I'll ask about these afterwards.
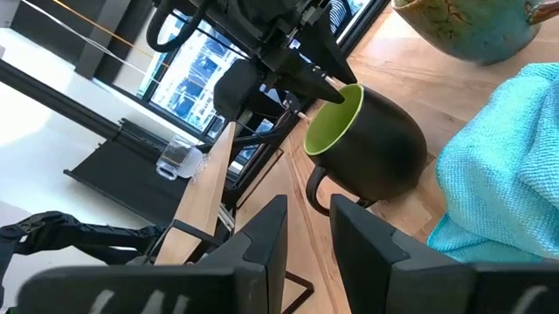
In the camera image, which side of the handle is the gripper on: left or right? left
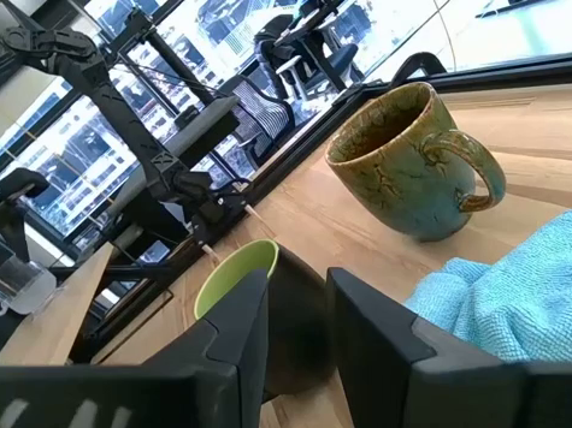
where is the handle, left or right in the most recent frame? right
